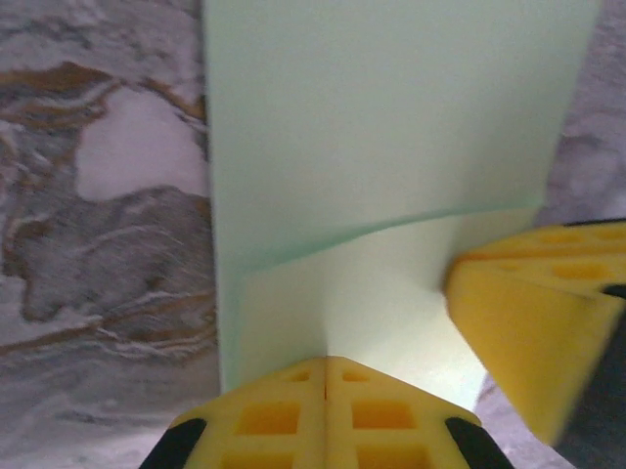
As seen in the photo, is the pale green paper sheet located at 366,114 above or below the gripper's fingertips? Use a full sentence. In the photo, the pale green paper sheet located at 366,114 is above the gripper's fingertips.
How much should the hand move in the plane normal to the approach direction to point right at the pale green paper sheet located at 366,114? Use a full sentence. Aligning the claw with the pale green paper sheet located at 366,114 in gripper coordinates takes 0.8 cm right and 6.0 cm up.
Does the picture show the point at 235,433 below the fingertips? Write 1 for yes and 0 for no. 1.
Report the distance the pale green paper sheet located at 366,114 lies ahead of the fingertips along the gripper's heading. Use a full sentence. Only counting the approach direction, the pale green paper sheet located at 366,114 is forward of the fingertip plane by 1.2 cm.
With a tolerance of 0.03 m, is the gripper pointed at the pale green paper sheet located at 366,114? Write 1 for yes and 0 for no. 0
